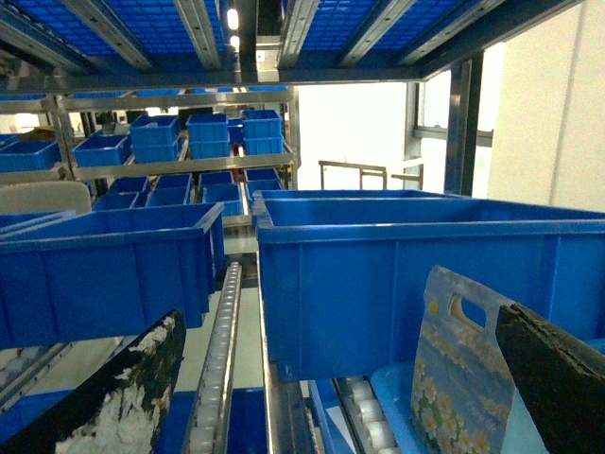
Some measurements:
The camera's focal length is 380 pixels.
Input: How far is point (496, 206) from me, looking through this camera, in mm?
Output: 742 mm
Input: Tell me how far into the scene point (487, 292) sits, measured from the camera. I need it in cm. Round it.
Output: 27 cm
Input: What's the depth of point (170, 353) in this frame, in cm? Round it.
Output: 9 cm
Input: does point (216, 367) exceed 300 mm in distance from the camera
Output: yes
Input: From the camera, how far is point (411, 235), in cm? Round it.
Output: 39 cm
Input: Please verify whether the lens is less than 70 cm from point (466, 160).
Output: no
